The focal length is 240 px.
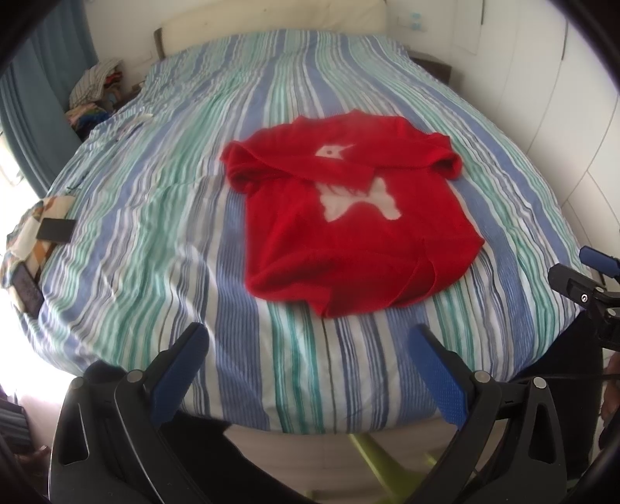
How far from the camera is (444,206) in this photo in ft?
1.107

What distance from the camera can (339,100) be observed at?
551 mm

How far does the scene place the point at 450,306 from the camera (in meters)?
0.263

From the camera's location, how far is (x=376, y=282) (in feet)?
0.913

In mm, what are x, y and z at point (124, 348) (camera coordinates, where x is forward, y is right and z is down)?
(227, -234, 120)

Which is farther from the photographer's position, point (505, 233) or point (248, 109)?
point (248, 109)

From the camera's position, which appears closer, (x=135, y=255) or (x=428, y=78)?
(x=135, y=255)

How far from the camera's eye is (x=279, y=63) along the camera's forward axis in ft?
3.037

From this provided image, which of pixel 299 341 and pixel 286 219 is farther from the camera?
pixel 286 219

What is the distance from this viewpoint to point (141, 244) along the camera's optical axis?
33.7cm

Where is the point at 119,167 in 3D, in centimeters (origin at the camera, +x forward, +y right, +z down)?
(50.1, -53.7, -25.4)

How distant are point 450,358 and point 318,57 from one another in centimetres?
139.6

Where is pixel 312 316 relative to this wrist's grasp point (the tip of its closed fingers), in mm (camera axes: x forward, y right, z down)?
(132, 7, 33)

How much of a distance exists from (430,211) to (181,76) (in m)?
1.558

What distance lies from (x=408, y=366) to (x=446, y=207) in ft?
0.830

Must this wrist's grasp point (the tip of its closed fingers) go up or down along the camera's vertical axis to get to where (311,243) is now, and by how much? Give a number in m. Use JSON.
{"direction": "up", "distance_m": 0.051}

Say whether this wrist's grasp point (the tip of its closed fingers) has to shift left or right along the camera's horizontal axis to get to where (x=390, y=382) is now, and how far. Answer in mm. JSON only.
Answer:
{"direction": "right", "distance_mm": 91}

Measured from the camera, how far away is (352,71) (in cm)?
76.7

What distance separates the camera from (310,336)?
0.815 feet

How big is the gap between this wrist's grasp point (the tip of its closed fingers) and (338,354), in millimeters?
133

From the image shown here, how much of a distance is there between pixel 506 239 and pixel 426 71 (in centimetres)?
105.2

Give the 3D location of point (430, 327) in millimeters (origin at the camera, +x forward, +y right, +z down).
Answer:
(253, 149, 86)

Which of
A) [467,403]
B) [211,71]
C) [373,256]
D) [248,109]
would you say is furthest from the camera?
[211,71]

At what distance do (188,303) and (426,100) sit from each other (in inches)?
31.57

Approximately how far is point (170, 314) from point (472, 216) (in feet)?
1.572

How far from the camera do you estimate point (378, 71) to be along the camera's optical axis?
76.6 centimetres

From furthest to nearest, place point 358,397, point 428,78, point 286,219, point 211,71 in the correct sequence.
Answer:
1. point 211,71
2. point 428,78
3. point 286,219
4. point 358,397
